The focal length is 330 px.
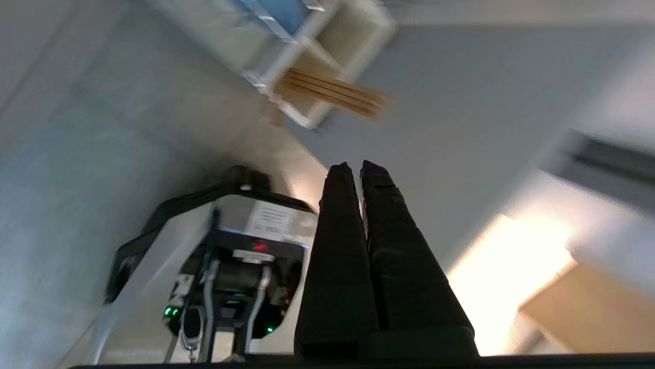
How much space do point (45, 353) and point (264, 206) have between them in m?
0.885

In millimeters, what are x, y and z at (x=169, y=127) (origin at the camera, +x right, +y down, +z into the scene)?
(-406, -158, 847)

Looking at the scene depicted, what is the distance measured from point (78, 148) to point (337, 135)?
0.697m

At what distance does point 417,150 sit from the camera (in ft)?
1.361

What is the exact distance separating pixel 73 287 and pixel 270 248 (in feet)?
2.048

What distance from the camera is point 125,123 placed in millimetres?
833

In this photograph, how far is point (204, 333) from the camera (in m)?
0.879

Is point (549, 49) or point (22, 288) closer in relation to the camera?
point (549, 49)

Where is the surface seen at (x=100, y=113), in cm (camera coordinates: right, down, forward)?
(-55.4, -18.5, 80.4)

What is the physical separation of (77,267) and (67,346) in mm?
297

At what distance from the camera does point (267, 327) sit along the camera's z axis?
3.213 ft

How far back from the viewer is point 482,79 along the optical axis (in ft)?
1.299

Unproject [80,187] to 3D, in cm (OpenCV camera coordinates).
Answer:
(-64.9, -0.3, 86.6)

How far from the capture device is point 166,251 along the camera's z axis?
77.3 centimetres

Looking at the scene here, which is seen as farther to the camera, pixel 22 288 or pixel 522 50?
pixel 22 288

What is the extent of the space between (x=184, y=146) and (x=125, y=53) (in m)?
0.252

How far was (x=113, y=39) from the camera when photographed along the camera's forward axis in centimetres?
72.5

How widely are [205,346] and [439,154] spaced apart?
0.814 metres

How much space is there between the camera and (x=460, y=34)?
0.462 meters

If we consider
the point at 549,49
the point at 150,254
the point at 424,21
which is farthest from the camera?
the point at 150,254

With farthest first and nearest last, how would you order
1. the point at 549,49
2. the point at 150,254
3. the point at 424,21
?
the point at 150,254, the point at 424,21, the point at 549,49

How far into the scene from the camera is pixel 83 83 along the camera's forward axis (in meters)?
0.749

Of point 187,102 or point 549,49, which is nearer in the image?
point 549,49
